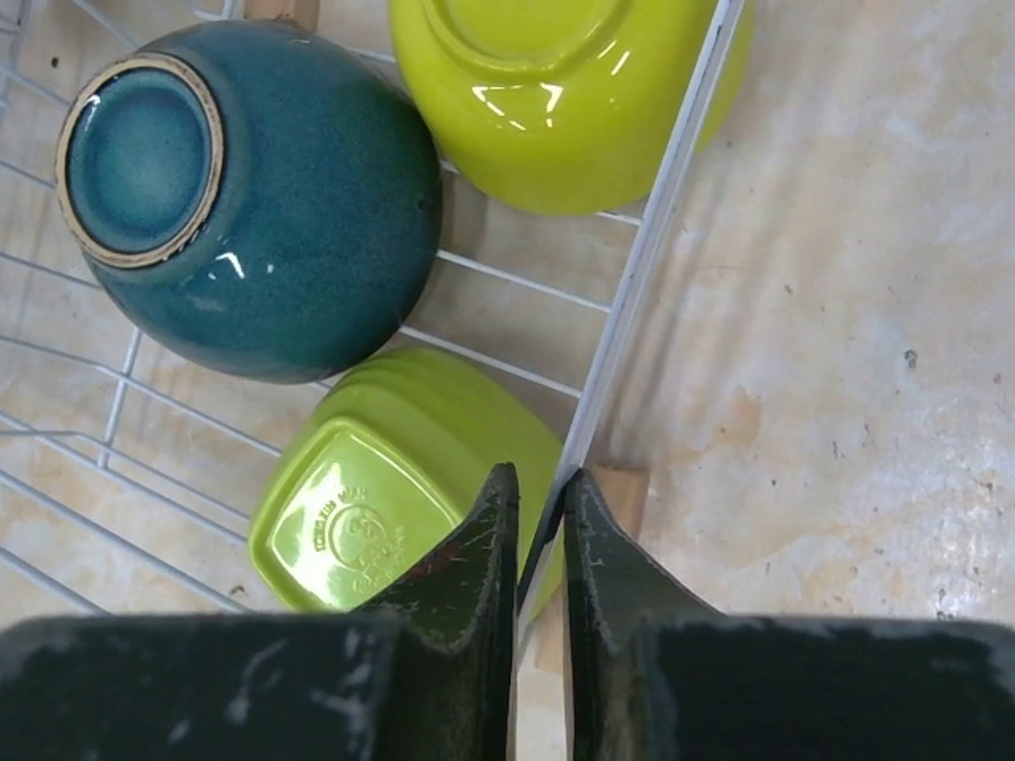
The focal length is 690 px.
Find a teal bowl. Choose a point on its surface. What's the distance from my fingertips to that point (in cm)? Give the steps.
Where the fingertips would meet: pixel (546, 480), depth: about 14.9 cm
Teal bowl: pixel (249, 181), depth: about 18.5 cm
Ahead = object depth - fingertip depth = 18.5 - 14.9 = 3.6 cm
Right of the fingertips: about -8.2 cm
Down from the fingertips: about -7.6 cm
Distance = sqrt(ahead^2 + right^2 + down^2) = sqrt(3.6^2 + (-8.2)^2 + (-7.6)^2) = 11.7 cm
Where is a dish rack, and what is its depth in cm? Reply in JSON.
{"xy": [113, 444], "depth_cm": 31.5}
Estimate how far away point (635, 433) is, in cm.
24.5
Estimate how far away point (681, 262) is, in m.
0.240
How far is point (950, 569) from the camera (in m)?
0.217
